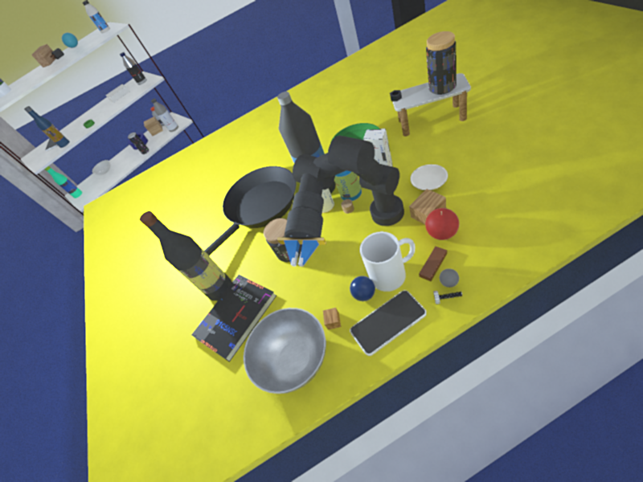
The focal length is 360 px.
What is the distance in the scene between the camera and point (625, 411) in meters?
1.10

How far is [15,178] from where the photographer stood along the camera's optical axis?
2.19 m

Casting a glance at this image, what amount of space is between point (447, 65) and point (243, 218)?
27.73 inches

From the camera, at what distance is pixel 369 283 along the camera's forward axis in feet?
2.59

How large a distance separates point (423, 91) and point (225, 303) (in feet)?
2.67

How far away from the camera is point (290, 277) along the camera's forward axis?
924 millimetres

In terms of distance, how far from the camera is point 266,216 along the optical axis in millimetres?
1081

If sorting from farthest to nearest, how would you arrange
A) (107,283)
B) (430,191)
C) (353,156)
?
(107,283)
(430,191)
(353,156)

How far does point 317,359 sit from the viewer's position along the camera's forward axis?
759 millimetres

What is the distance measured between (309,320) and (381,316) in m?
0.16

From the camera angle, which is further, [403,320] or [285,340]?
[285,340]

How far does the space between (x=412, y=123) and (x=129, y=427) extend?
1112mm

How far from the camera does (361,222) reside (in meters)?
0.96

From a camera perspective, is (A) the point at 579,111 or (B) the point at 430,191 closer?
(B) the point at 430,191

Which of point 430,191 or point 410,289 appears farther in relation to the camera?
point 430,191

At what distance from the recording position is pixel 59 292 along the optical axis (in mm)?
2220

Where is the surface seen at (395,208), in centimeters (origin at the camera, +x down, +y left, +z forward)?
(-8.2, -18.4, 91.3)

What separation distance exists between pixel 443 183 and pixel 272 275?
500 mm

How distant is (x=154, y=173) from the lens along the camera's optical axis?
4.675ft

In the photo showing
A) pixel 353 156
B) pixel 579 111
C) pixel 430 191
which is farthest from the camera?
pixel 579 111

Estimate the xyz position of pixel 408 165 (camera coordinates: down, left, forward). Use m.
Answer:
(-0.214, -0.249, 1.038)

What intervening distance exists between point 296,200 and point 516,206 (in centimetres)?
52.1

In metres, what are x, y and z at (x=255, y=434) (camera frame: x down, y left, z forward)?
(0.382, 0.131, 0.719)
